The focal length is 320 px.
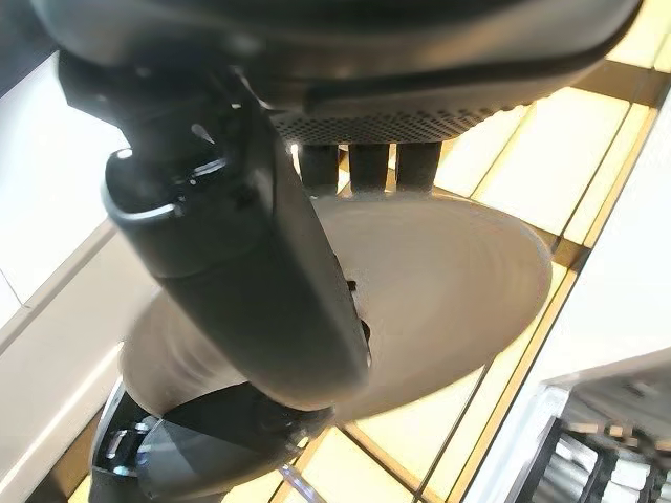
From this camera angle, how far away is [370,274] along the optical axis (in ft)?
0.458

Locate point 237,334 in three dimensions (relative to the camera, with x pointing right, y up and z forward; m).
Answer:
(-0.020, -0.015, 0.065)

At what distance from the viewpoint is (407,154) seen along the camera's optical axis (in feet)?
0.380

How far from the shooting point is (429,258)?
0.461 feet

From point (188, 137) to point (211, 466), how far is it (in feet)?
0.458

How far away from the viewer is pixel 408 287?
0.494 feet

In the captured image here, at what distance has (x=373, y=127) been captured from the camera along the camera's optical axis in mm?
78

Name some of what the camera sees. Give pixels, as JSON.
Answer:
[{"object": "plate", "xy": [440, 284]}]

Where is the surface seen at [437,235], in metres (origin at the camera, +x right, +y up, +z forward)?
(0.043, 0.011, 0.131)

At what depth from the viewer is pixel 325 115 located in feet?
0.222

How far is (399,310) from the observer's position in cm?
16.2

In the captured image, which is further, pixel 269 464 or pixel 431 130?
pixel 269 464

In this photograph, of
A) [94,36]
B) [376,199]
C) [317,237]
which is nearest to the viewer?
[94,36]

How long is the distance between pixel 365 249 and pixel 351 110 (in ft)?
0.231

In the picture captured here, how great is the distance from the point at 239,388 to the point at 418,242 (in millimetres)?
101

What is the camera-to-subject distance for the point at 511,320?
18.4 centimetres

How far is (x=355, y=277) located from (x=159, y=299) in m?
0.077

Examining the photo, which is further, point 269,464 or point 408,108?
point 269,464
